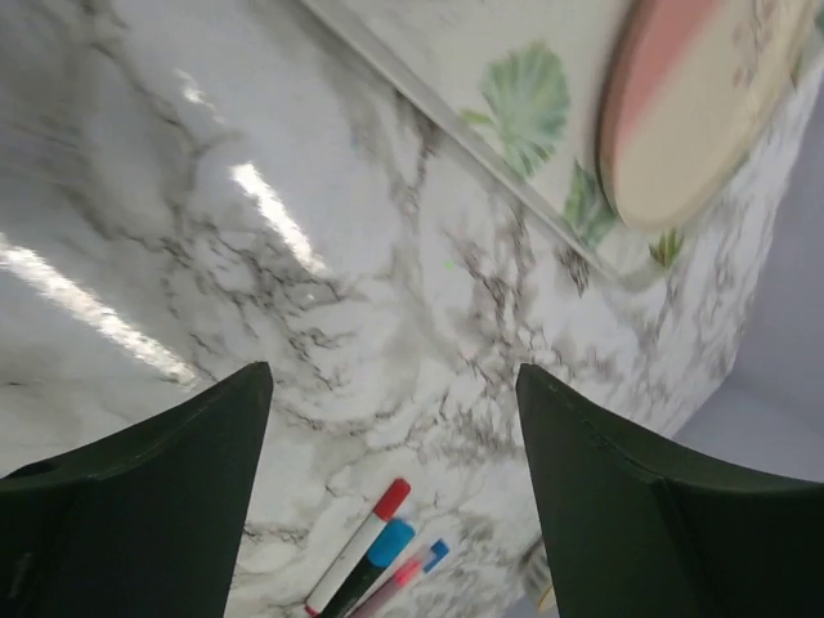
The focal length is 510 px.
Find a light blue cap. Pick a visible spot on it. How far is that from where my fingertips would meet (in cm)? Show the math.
Where the fingertips would meet: at (393, 378), depth ≈ 14.9 cm
Light blue cap: at (393, 540), depth ≈ 37.7 cm
Forward = object depth - fingertip depth = 37.7 - 14.9 = 22.8 cm
Right of the fingertips ≈ -1.0 cm
Down from the fingertips ≈ 15.0 cm
Total distance = √(forward² + right² + down²) = √(22.8² + (-1.0)² + 15.0²) = 27.3 cm
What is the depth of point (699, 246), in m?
0.485
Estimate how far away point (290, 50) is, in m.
0.172
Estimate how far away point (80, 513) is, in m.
0.065
